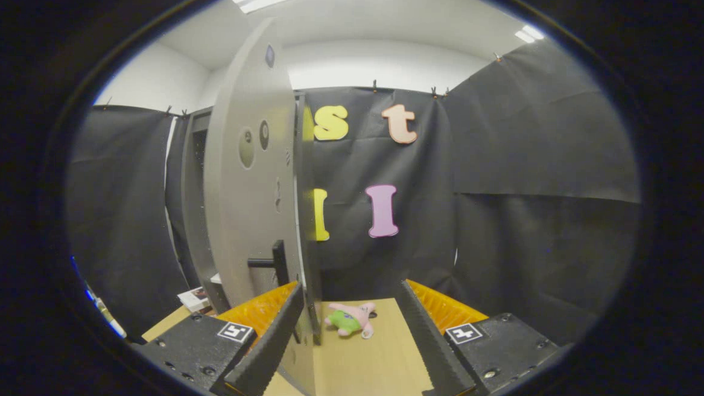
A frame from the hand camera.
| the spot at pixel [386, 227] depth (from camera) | 101.1 cm |
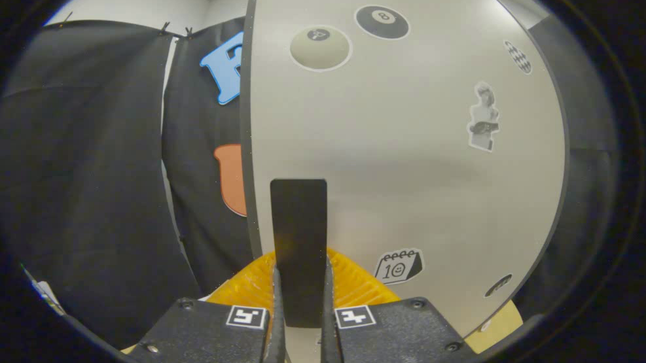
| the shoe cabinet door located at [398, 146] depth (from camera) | 16.2 cm |
